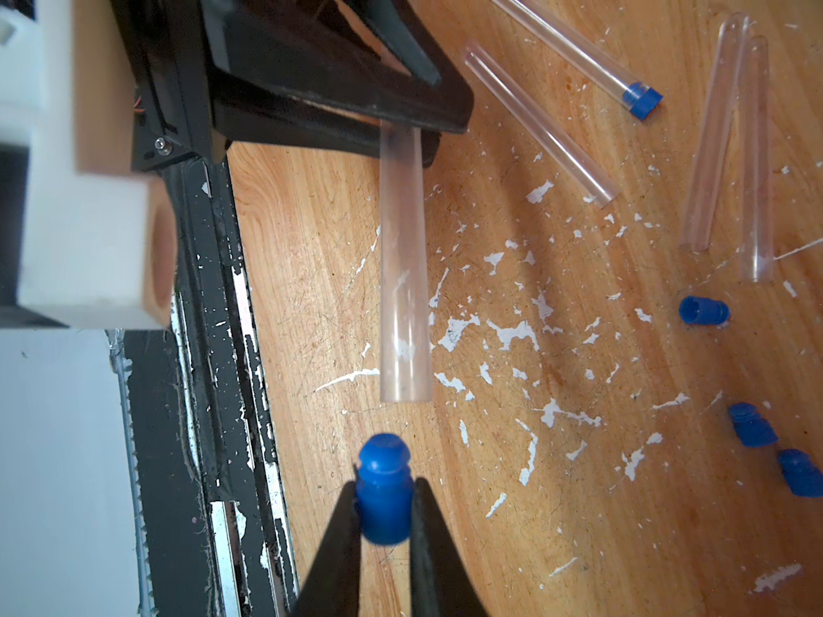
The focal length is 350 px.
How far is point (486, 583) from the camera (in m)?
0.227
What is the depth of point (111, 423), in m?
0.285
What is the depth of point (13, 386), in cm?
30.5
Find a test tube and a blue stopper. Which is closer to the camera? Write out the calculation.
Test tube: at (547, 132), depth ~ 24.9 cm
Blue stopper: at (385, 485), depth ~ 8.6 cm
Depths: 8.6 < 24.9
Closer to the camera: blue stopper
